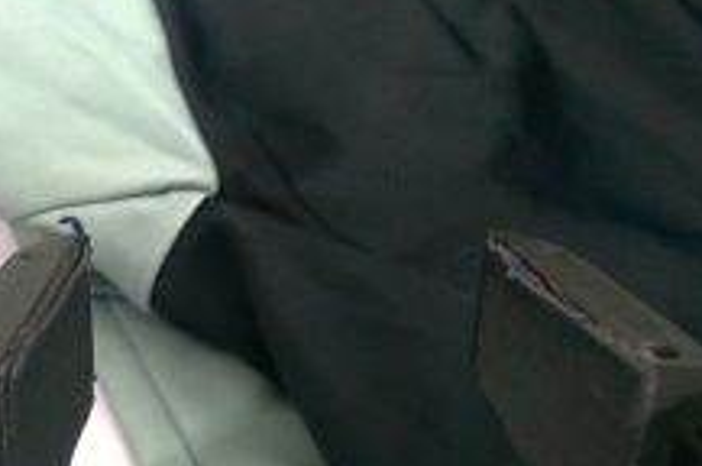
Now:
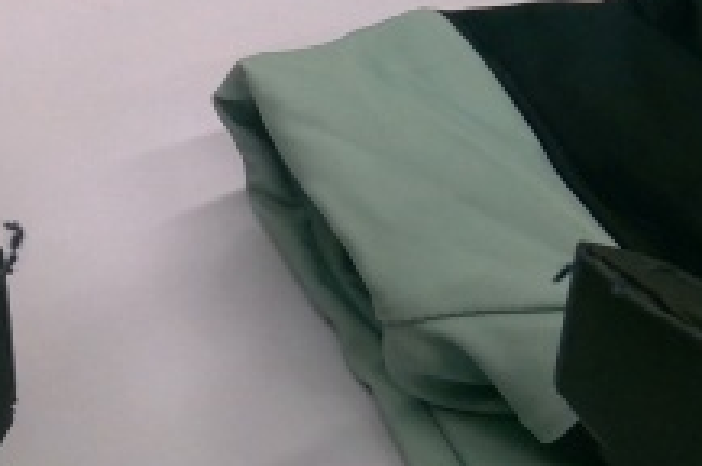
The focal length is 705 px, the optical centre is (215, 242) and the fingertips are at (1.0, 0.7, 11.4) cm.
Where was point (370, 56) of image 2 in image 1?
out of view
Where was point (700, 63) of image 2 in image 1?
out of view
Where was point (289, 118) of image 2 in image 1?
out of view
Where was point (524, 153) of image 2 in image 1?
[136, 55]
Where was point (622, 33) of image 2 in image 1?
out of view
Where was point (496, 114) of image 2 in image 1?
[128, 21]
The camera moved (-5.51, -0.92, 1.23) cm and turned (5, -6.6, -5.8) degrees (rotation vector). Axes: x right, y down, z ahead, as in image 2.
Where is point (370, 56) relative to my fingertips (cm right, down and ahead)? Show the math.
Same point in image 1: out of view, so can't triangulate
Depth by eye ≈ 16.5 cm
Right of the camera = (x - centre x) × depth / focal length = (370 - 215) × 16.5 / 705 = 3.6 cm
Down from the camera = (y - centre y) × depth / focal length = (56 - 242) × 16.5 / 705 = -4.4 cm
From the fingertips = (right, down, depth) - fingertips = (3.6, -4.4, 16.5) - (1.0, 0.7, 11.4) = (2.6, -5.1, 5.1) cm
Between the fingers? no
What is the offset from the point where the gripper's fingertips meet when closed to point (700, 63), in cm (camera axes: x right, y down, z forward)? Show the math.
Same point in image 1: out of view, so can't triangulate
Depth by eye ≈ 19.9 cm
Right of the camera ≈ 13.9 cm
Down from the camera ≈ -5.1 cm
From the fingertips = (right, down, depth) - fingertips = (13.9, -5.1, 19.9) - (1.0, 0.7, 11.4) = (12.9, -5.8, 8.5) cm
Between the fingers? no
